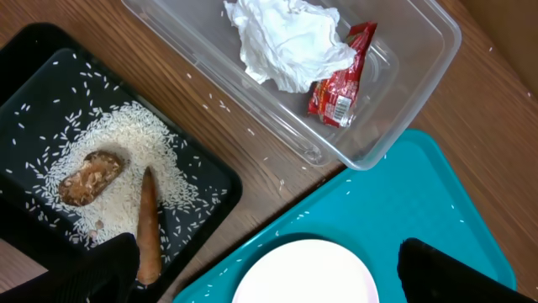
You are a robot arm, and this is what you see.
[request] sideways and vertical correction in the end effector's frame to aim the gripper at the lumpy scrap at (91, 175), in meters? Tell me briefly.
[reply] Shift 0.184m to the left and 0.072m down.
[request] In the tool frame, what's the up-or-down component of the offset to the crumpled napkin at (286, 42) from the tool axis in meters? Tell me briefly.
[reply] Estimate: 0.049m up.
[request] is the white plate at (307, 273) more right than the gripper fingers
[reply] Yes
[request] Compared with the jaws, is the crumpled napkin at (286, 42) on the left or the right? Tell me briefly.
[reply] Looks like right.
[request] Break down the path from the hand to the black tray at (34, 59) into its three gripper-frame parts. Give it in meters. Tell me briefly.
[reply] About 0.251m to the left, 0.035m up and 0.230m forward.
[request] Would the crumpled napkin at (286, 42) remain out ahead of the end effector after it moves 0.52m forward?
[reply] No
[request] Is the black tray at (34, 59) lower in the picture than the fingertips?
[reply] No.
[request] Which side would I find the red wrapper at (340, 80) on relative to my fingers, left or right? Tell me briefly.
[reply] Right for the red wrapper at (340, 80).
